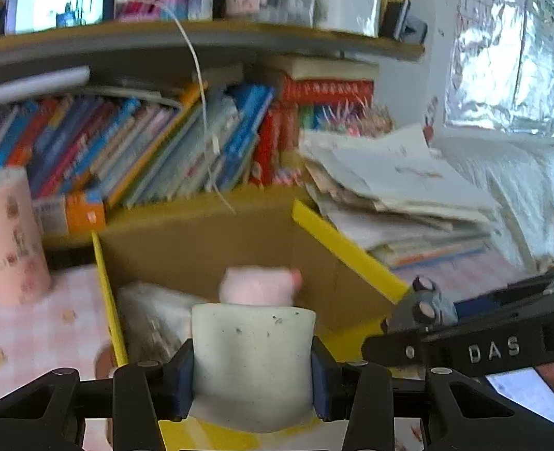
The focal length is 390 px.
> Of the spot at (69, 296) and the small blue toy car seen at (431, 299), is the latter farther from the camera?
No
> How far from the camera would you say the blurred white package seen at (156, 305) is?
Approximately 35.7 centimeters
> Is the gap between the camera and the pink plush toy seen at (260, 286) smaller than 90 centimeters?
Yes
